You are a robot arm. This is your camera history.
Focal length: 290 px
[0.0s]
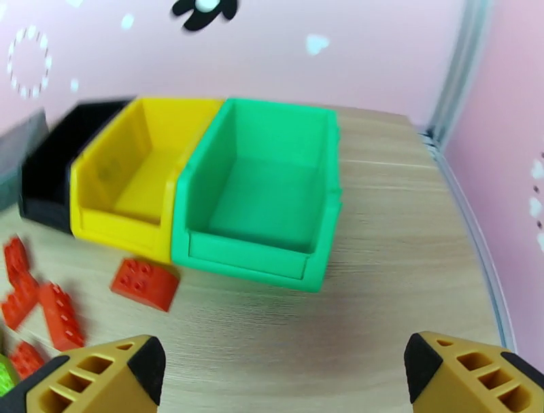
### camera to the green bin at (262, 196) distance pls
305 mm

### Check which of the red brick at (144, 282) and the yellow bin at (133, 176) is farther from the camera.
the yellow bin

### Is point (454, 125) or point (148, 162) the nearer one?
point (148, 162)

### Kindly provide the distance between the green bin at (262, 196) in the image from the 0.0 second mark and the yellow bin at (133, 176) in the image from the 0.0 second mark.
163 mm

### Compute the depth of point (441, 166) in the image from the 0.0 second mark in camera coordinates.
407 mm

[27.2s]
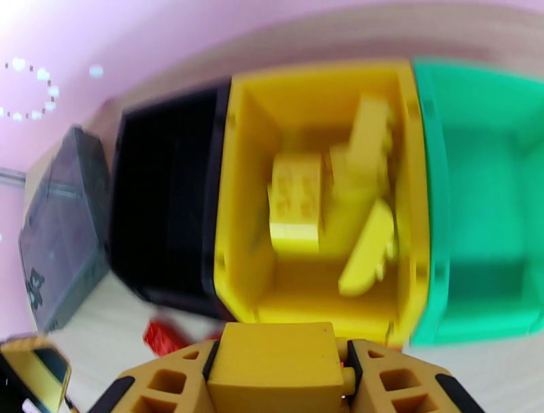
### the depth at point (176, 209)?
278 mm

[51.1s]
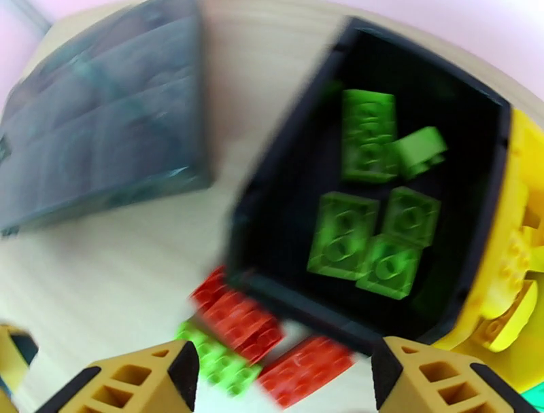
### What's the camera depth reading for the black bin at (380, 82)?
174 mm

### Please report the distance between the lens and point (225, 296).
179 mm

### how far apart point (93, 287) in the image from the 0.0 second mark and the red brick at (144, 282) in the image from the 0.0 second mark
68 mm

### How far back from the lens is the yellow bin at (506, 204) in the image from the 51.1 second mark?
112 mm

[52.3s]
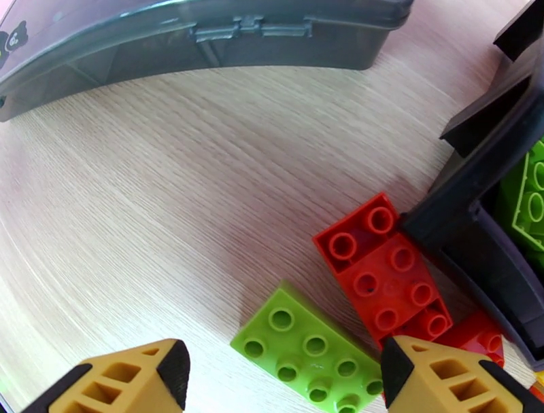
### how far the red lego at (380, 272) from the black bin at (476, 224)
40 mm

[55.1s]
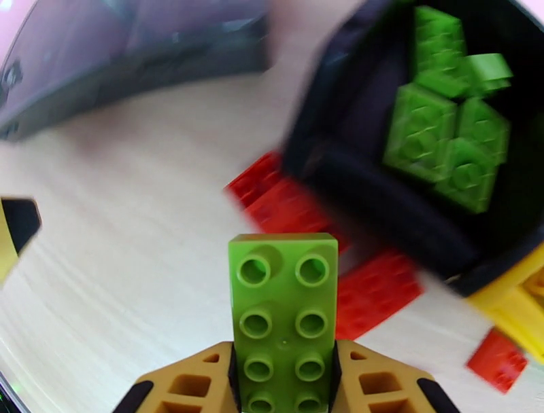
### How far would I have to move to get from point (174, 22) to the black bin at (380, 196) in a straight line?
134 mm

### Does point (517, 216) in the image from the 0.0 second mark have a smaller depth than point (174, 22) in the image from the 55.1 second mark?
no

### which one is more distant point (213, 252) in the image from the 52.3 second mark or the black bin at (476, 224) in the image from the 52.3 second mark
point (213, 252) in the image from the 52.3 second mark

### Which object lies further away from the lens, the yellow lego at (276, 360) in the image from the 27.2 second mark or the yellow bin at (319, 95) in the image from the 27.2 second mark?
the yellow bin

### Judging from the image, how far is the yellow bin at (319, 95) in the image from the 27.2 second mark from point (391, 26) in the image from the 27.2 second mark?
144 mm

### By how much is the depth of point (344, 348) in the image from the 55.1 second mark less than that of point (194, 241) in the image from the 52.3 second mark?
42 mm

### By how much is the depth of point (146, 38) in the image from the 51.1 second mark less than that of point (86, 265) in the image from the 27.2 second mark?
76 mm

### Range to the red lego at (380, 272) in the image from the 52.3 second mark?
98 mm

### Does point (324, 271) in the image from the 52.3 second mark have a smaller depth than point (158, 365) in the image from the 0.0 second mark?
no

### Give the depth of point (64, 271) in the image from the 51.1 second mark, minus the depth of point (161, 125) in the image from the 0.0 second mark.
-105 mm

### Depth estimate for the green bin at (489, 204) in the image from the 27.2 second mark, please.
181 mm

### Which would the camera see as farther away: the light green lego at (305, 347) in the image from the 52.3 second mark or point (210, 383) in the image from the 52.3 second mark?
point (210, 383) in the image from the 52.3 second mark

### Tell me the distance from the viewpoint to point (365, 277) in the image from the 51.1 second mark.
167 mm

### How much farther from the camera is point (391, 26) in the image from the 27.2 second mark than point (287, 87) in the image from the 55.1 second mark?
56 mm

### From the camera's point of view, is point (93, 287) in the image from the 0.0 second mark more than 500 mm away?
no

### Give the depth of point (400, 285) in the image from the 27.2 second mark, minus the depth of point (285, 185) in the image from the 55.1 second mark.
28 mm

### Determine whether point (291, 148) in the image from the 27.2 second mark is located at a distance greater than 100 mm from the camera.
yes

